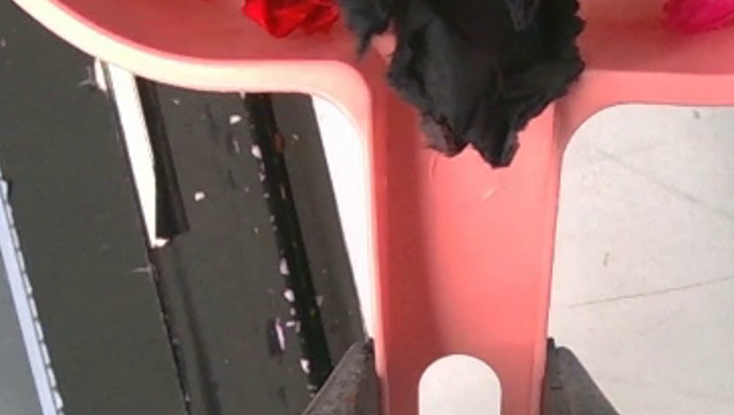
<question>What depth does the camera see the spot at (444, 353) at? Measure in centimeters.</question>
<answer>It's about 13cm away.</answer>
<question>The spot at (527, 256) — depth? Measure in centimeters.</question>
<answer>I'd estimate 12cm.</answer>
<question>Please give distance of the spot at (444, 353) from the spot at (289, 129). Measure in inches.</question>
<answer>They're about 11in apart.</answer>
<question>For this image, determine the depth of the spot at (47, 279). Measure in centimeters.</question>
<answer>Somewhere near 42cm.</answer>
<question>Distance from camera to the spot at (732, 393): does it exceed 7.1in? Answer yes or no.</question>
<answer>yes</answer>
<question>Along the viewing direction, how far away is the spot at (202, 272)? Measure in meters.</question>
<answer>0.41m.</answer>
